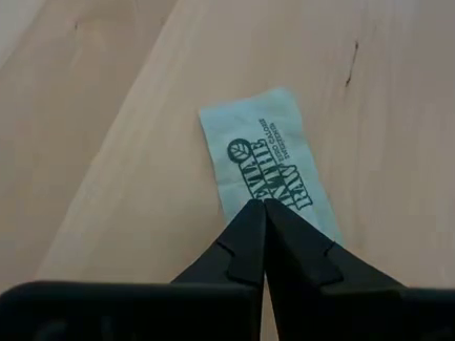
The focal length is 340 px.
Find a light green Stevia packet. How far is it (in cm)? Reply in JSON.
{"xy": [262, 152], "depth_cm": 12.0}
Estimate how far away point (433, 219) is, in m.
0.115
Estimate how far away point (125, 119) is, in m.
0.121
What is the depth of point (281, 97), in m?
0.127
